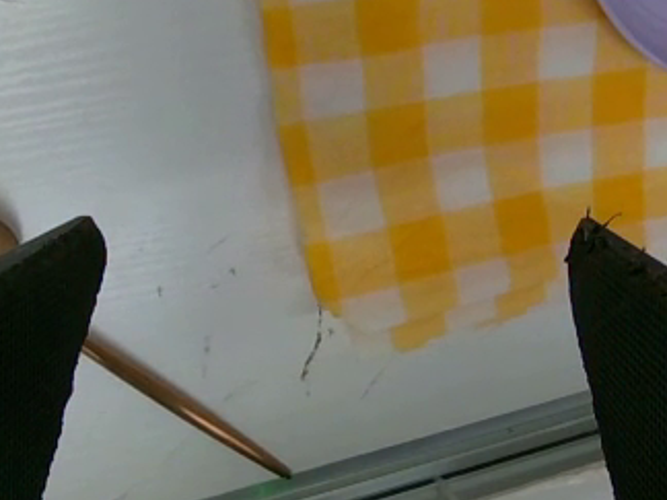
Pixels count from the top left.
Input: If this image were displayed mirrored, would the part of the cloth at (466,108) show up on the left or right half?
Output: left
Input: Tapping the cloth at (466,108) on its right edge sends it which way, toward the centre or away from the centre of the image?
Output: toward the centre
